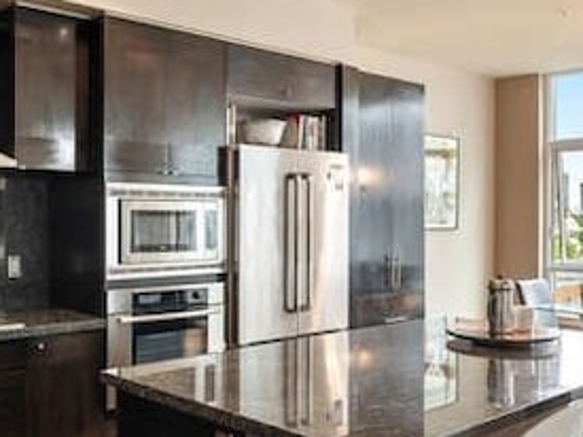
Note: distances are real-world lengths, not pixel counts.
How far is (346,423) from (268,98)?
2962mm

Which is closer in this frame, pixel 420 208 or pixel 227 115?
pixel 227 115

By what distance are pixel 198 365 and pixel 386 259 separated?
2.93 metres

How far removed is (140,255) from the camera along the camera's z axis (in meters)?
3.75

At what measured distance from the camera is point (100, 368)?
11.9 feet

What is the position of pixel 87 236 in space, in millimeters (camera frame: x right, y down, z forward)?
(-1032, 92, 3757)

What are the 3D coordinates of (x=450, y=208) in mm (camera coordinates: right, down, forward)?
(1521, -91, 7174)

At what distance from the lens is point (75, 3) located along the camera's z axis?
11.8 ft

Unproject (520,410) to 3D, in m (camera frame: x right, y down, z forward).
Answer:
(0.59, 0.50, 1.93)

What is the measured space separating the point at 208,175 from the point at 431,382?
223 centimetres

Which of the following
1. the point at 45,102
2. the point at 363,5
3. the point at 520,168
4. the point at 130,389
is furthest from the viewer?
the point at 520,168

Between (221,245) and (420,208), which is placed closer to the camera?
(221,245)

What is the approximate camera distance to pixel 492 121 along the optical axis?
772 centimetres

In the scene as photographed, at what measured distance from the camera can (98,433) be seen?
363cm

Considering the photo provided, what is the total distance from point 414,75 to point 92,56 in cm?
378

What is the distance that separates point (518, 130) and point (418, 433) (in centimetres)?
636

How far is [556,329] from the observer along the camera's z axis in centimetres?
300

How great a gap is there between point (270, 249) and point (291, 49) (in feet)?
4.12

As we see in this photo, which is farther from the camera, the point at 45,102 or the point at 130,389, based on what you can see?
the point at 45,102

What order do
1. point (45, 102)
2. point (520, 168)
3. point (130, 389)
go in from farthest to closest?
point (520, 168), point (45, 102), point (130, 389)

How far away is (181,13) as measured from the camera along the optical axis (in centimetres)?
400

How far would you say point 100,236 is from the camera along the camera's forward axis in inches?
144

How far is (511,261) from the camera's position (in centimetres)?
760
